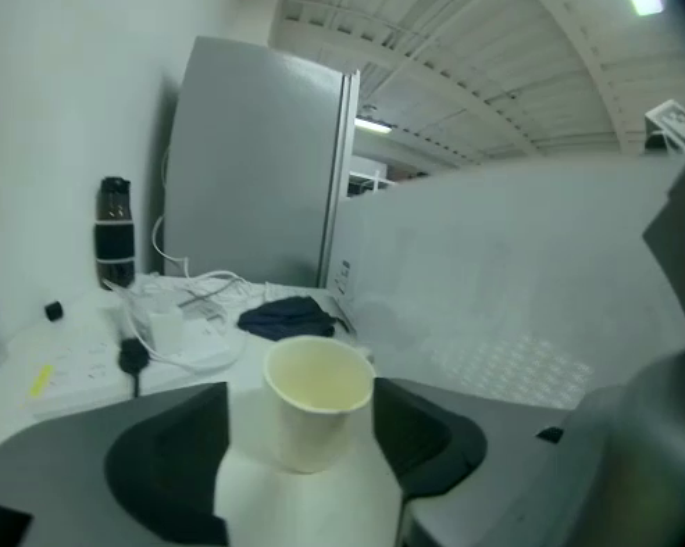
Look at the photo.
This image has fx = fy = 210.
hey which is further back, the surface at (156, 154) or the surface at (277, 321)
The surface at (156, 154).
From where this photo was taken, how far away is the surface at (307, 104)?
54.0 cm.
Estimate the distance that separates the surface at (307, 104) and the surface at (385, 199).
46.5 cm.
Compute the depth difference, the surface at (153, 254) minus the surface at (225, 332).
22.6 cm.
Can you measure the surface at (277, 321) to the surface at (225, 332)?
9.2 cm.
